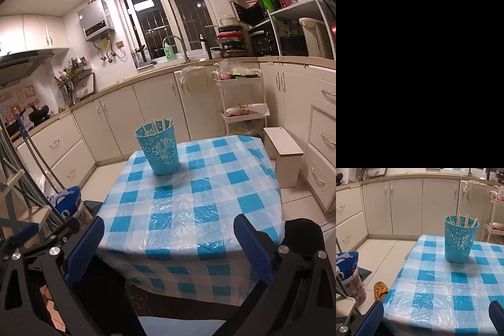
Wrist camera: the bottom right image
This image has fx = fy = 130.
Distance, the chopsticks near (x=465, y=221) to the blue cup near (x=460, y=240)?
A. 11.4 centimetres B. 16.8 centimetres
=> A
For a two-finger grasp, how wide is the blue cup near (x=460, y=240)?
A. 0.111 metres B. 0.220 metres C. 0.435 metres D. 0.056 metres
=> A
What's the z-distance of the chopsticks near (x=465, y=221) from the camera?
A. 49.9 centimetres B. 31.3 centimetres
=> A
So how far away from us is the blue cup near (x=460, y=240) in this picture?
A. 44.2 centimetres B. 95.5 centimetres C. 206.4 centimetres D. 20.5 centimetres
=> A
